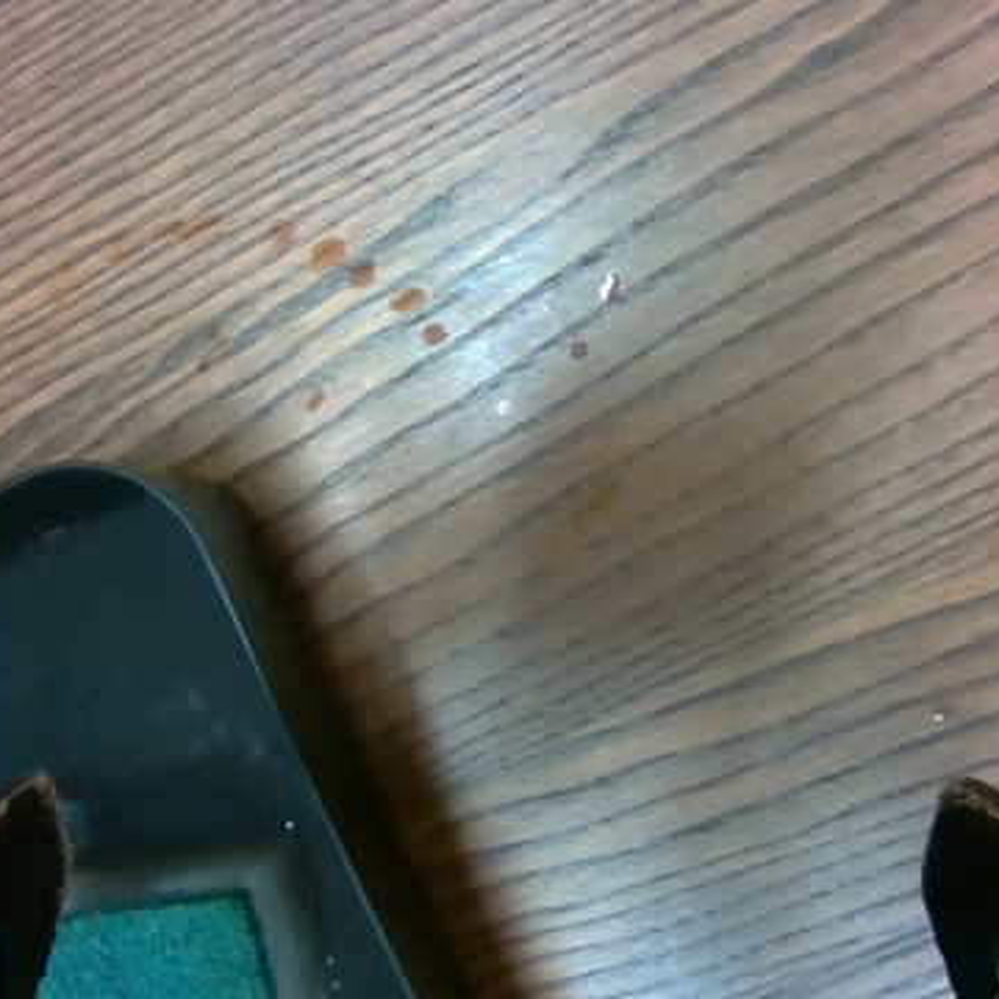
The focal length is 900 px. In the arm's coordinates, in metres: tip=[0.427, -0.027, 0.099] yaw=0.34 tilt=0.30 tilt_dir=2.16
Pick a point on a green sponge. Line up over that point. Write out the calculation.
Green sponge: at (176, 953)
Spot straight below the gripper: (530, 590)
Offset right in the picture ~ -0.071 m
Offset up in the picture ~ -0.070 m
Picture right, in the arm's axes = (cos(yaw), sin(yaw)) = (cos(0.34), sin(0.34)) = (0.943, 0.333)
Picture up, in the arm's axes = (-sin(yaw), cos(yaw)) = (-0.333, 0.943)
Move = offset right * picture right + offset up * picture up = -0.071 * (0.943, 0.333) + (-0.070) * (-0.333, 0.943) = (-0.044, -0.090) m
Goal = tip + move = (0.427, -0.027) + (-0.044, -0.090) = (0.383, -0.117) m
Distance to move = sqrt((-0.044)**2 + (-0.090)**2) = 0.100 m
Lined up before moving (within 0.02 m)? 0.100 >= 0.02, so no
